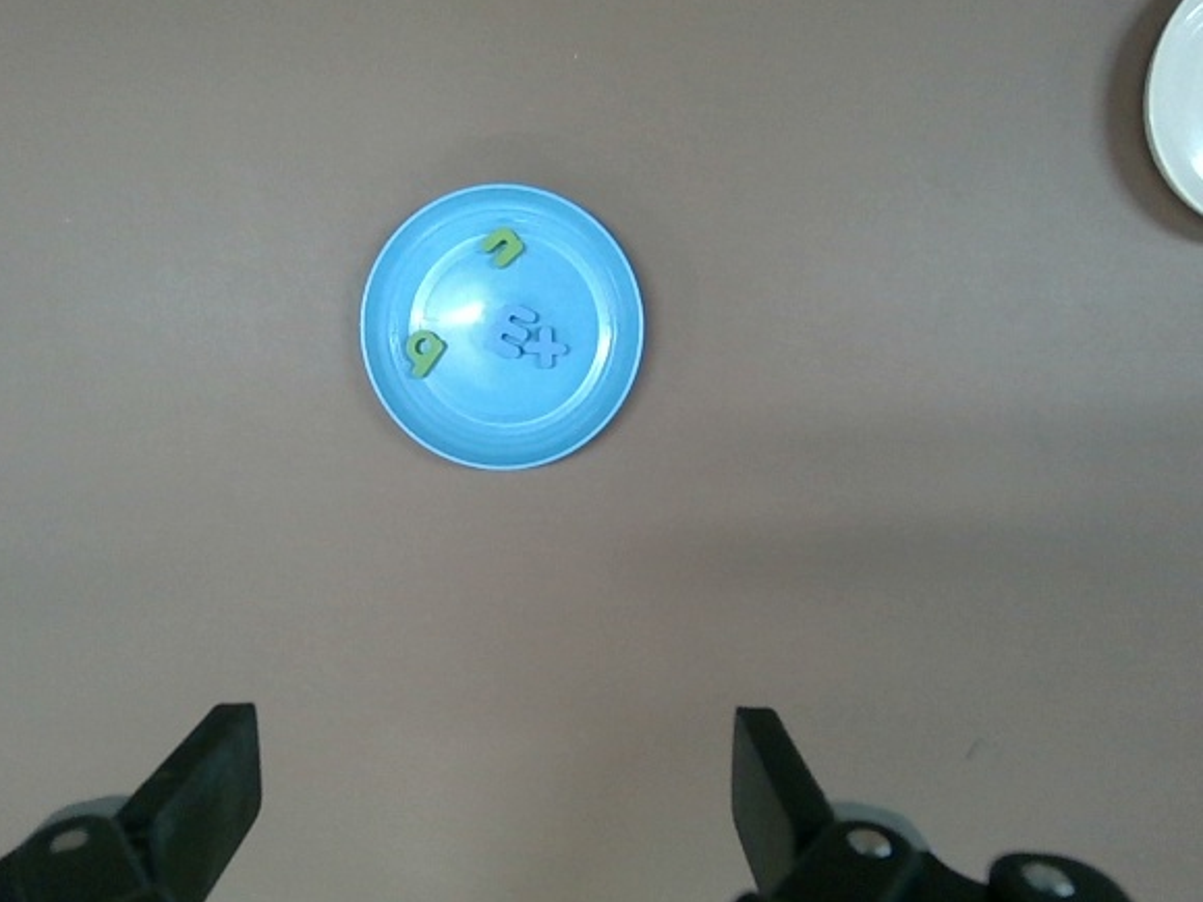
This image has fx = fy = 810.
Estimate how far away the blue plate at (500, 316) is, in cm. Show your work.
Physical size ≈ 19.8 cm
Opposite edges: (501, 185), (501, 469)
Size in pixels = 469 − 185 = 284 px
Depth = focal length × physical size / size in pixels = 810 × 19.8 / 284 = 56.5 cm
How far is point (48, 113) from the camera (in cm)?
57.4
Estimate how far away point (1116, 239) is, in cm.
57.4
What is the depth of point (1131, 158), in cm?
56.7
